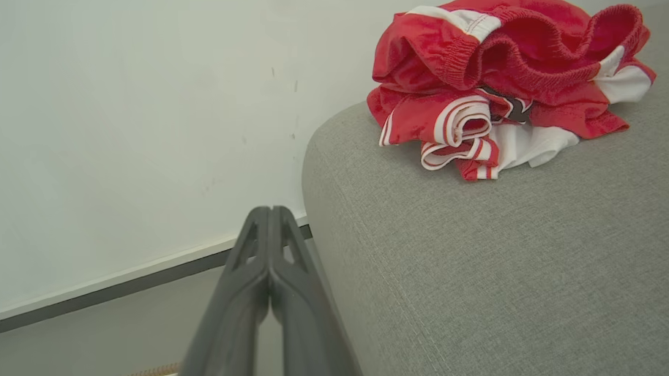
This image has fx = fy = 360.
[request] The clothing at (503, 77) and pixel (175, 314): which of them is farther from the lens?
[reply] pixel (175, 314)
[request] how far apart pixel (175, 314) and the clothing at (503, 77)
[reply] 693 millimeters
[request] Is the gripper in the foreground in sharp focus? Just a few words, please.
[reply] No, it's somewhat blurry.
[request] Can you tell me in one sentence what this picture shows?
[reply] A closed gripper points toward a grey fabric-covered piece of furniture with a pile of red and white clothing on it, beside a pale wall.
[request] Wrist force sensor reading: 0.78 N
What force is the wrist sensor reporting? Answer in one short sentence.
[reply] The wrist force sensor reads 0.78 N.
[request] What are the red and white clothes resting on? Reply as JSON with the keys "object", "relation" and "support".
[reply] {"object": "red and white clothes", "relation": "on", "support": "grey fabric-covered furniture"}
